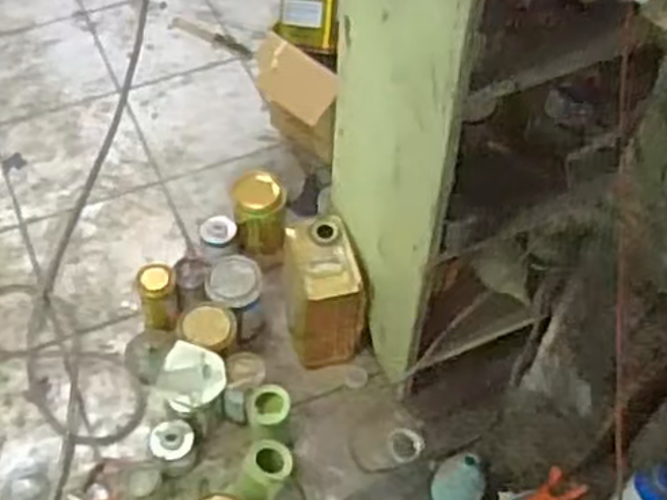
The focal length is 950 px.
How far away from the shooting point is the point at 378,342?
165.7 centimetres

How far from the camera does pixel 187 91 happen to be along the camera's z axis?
213.5 centimetres

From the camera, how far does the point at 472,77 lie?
1.128 meters

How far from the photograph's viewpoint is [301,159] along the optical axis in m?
2.003

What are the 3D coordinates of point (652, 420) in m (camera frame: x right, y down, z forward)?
(0.474, 0.254, 1.440)

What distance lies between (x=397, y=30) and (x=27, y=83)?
1.230m

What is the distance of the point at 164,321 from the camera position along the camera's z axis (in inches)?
66.96

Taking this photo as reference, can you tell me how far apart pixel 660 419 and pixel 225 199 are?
3.192 ft

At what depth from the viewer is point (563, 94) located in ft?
4.741

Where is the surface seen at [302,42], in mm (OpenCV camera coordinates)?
(-62, -411, 1866)

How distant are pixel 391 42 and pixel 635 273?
43.2 centimetres

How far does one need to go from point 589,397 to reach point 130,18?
56.03 inches

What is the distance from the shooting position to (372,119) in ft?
4.492

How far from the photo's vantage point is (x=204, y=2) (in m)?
2.322

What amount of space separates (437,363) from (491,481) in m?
0.217

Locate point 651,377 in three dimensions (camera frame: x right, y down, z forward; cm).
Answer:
(46.2, 18.5, 140.9)

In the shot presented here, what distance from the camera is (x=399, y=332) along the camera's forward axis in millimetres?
1578

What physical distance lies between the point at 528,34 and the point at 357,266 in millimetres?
561
